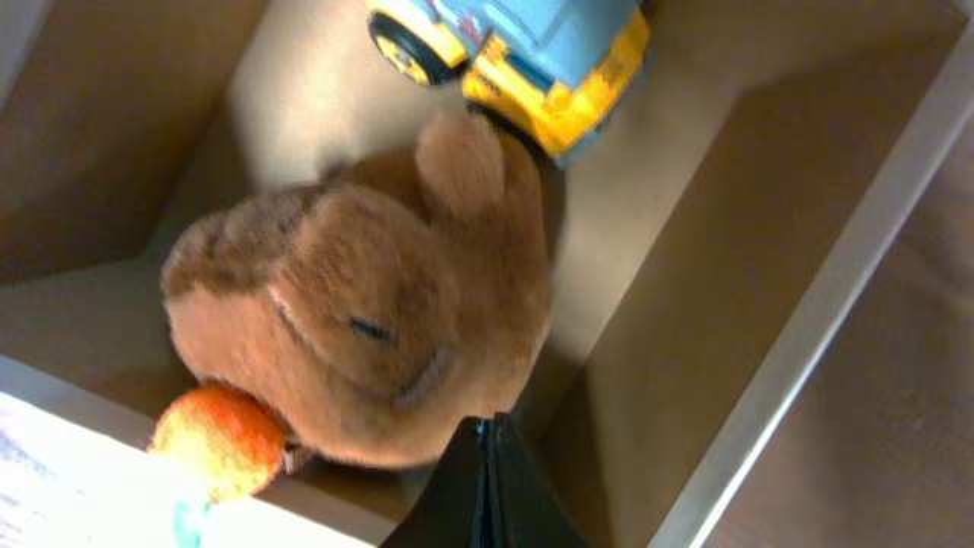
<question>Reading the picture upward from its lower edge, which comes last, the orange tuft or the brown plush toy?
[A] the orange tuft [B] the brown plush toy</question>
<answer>[B] the brown plush toy</answer>
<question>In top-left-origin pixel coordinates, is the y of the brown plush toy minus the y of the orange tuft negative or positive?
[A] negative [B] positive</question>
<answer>[A] negative</answer>
